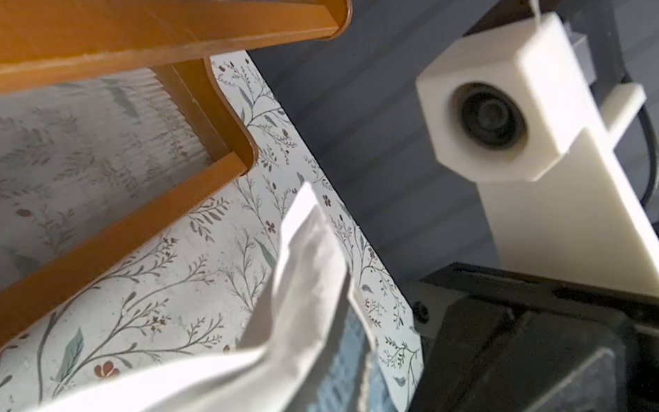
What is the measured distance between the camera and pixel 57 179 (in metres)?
0.283

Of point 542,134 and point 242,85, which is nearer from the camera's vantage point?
point 542,134

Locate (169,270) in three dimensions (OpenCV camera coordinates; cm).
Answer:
(-11.2, 4.3, 32.8)

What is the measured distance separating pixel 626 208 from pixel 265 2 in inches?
8.41

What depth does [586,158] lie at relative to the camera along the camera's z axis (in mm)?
108

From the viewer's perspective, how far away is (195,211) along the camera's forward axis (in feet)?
1.236

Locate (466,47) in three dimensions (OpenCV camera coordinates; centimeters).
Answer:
(3.2, -3.5, 11.2)

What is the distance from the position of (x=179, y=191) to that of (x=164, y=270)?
0.054 m

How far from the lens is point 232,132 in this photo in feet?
1.375

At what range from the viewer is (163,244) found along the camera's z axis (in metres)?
0.334

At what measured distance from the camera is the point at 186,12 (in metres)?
0.176

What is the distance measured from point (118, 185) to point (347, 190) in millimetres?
410

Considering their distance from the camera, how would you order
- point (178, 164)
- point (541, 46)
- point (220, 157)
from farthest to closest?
point (220, 157), point (178, 164), point (541, 46)

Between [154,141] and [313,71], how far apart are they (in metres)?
0.334

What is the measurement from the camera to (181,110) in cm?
41.2

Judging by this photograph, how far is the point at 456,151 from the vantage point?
0.116 m

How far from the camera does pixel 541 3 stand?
11.0 cm

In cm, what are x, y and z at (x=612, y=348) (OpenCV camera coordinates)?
(6.3, 3.0, 10.6)

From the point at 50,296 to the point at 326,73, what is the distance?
49.5cm

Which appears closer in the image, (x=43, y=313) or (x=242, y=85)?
(x=43, y=313)

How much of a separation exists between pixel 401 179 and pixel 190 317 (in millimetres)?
413

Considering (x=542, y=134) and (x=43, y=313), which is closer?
(x=542, y=134)

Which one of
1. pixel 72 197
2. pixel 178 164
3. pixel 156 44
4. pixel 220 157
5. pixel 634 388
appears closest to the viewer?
pixel 634 388
